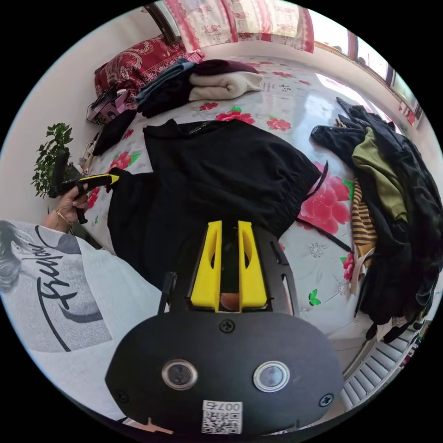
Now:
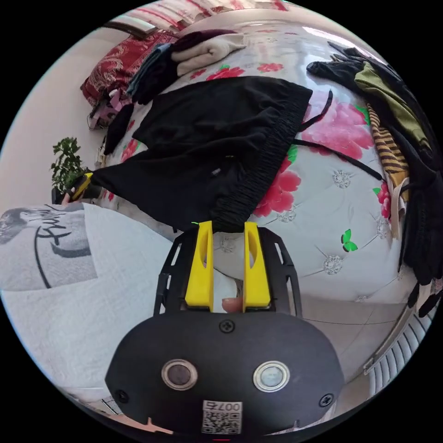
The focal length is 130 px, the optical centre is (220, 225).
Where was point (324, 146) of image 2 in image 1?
[308, 222]
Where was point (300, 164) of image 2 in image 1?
[286, 236]
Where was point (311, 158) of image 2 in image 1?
[296, 231]
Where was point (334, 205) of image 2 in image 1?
[306, 271]
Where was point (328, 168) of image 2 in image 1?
[308, 240]
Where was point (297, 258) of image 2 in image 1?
hidden
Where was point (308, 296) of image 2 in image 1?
hidden
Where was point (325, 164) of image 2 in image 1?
[306, 237]
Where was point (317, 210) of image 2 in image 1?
[293, 274]
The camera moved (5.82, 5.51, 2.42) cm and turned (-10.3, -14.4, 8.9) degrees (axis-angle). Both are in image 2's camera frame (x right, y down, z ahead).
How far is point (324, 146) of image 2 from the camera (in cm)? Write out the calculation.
Same point in image 1: (308, 222)
Lens distortion: too large to triangulate
Estimated depth ≈ 15.5 cm
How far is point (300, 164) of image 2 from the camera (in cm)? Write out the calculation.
Same point in image 1: (286, 236)
Lens distortion: too large to triangulate
Estimated depth ≈ 17.9 cm
